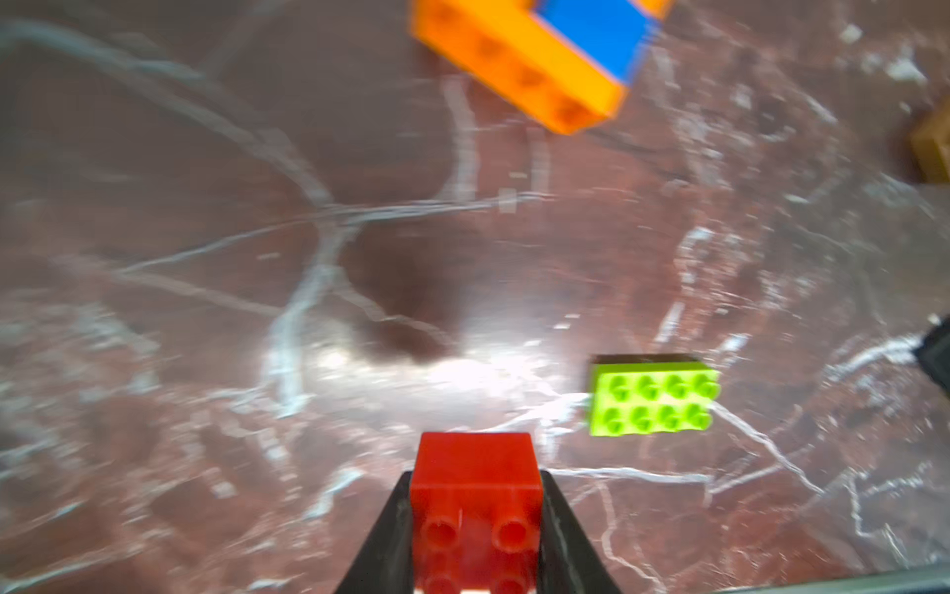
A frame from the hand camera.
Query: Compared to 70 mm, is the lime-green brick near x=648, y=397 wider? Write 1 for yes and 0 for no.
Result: 0
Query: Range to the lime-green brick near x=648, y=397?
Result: About 16.3 cm.
